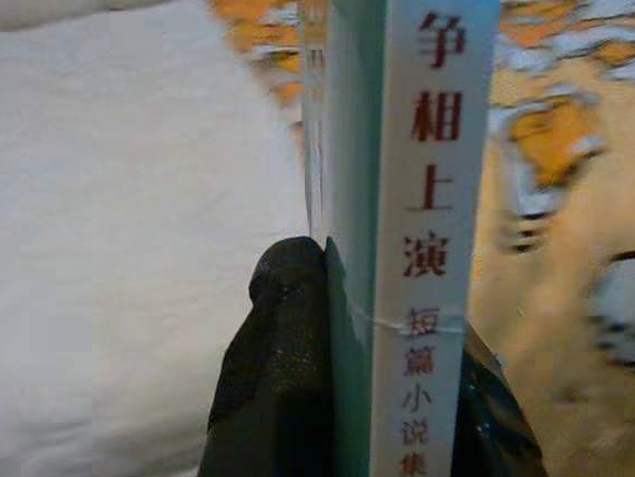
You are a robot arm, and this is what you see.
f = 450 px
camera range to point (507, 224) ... 37.4 cm
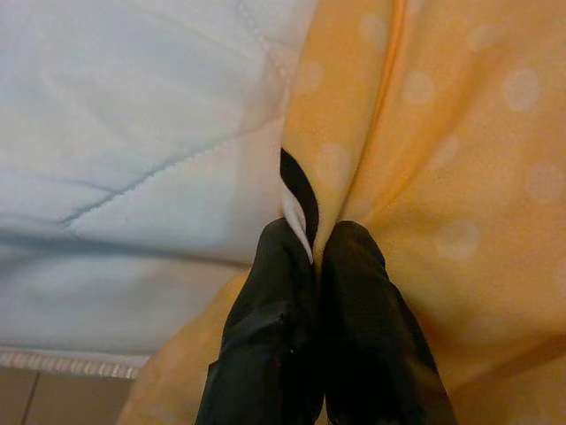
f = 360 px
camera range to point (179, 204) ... 9.9 cm
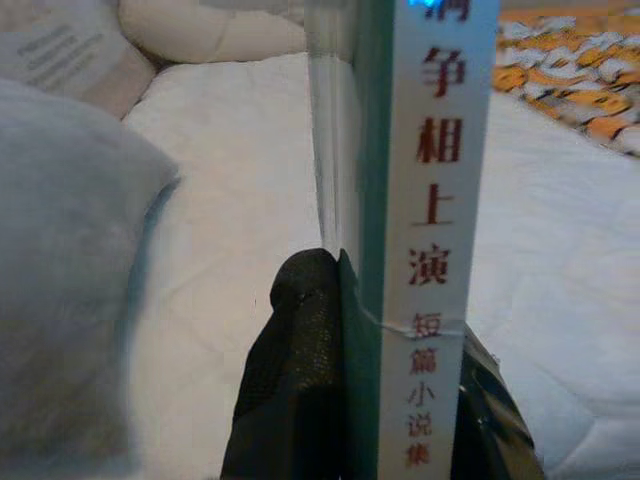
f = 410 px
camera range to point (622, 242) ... 41.9 cm
